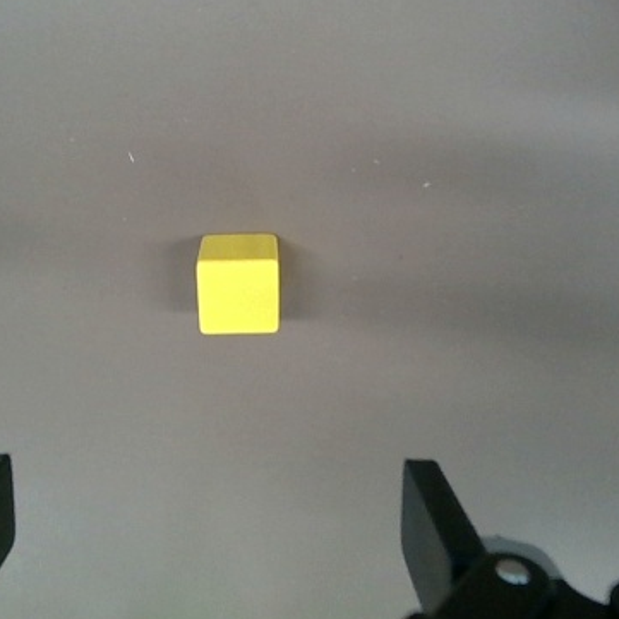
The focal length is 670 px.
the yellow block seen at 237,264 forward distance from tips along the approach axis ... 0.238 metres.
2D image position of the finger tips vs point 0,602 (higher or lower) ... Higher.
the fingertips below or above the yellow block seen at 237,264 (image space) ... Below.
